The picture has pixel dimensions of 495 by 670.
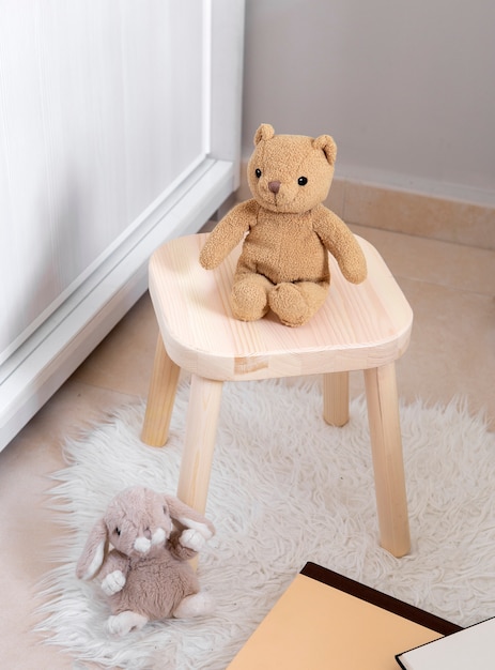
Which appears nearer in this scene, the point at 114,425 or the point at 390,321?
the point at 390,321

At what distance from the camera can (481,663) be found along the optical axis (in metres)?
0.89

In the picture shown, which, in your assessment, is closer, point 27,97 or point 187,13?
point 27,97

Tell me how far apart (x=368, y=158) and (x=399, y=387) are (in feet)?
1.93

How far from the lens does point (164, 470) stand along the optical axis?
4.12 feet

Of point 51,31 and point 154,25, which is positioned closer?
point 51,31

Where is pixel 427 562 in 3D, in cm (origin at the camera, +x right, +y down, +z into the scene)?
(24, 30, 114)

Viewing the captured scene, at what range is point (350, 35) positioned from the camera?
1.68m

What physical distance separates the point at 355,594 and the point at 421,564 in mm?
143

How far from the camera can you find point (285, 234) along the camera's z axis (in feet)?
3.36

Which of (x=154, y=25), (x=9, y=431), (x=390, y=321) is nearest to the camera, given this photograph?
(x=390, y=321)

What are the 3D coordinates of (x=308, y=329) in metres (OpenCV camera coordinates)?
(0.07, -0.01, 1.01)

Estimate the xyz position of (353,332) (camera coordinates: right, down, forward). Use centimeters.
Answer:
(12, 0, 100)

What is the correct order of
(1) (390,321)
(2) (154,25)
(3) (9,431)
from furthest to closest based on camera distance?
1. (2) (154,25)
2. (3) (9,431)
3. (1) (390,321)

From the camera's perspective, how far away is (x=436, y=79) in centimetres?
167

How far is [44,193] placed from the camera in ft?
4.06

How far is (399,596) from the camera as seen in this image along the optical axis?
1090mm

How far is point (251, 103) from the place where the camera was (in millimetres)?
1827

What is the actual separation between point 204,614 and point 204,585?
1.8 inches

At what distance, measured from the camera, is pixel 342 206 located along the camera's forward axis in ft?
6.13

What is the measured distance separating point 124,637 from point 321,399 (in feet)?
1.71

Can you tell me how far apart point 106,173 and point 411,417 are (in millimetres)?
629

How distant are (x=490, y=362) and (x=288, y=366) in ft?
2.13
